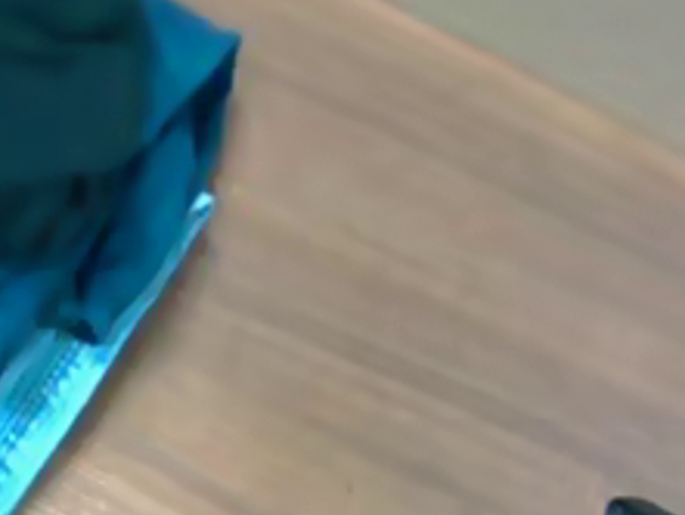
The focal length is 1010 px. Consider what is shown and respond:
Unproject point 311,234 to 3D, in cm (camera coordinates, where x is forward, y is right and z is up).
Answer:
(51.7, -1.7, 1.2)

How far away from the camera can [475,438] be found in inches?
19.78

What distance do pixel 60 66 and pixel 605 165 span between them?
378 mm

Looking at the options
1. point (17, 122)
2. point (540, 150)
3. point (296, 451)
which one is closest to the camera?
point (17, 122)

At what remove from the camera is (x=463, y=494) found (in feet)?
1.594

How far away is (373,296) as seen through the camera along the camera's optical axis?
0.516 m

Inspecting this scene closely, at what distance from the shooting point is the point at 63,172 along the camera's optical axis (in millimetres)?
327

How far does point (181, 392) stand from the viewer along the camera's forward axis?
17.53 inches

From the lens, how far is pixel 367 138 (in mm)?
564

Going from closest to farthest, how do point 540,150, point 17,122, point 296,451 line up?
point 17,122 < point 296,451 < point 540,150

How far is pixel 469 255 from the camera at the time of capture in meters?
0.556

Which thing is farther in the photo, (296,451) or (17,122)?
(296,451)

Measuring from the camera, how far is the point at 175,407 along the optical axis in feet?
1.443

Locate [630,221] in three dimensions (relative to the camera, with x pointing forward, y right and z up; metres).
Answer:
(0.619, 0.157, 0.022)

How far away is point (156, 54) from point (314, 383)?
167 millimetres

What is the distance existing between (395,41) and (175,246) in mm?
235

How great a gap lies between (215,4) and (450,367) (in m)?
0.234

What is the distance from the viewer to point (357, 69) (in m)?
0.585

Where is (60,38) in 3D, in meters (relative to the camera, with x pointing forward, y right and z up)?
(0.355, -0.103, 0.080)

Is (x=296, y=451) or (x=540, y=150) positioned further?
(x=540, y=150)

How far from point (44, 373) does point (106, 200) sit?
7.8 cm

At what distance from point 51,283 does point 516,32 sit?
0.375m
